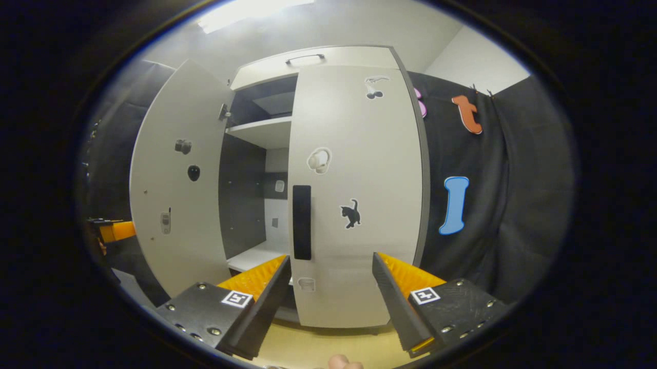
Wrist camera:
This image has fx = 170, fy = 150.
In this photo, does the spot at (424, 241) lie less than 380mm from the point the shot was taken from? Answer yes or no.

Yes

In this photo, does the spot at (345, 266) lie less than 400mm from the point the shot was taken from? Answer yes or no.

Yes

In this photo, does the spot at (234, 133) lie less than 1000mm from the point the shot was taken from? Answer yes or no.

Yes

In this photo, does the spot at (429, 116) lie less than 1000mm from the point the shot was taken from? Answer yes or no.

Yes

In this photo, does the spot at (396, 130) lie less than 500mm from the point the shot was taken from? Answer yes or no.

Yes

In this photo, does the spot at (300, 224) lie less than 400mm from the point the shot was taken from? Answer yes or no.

Yes

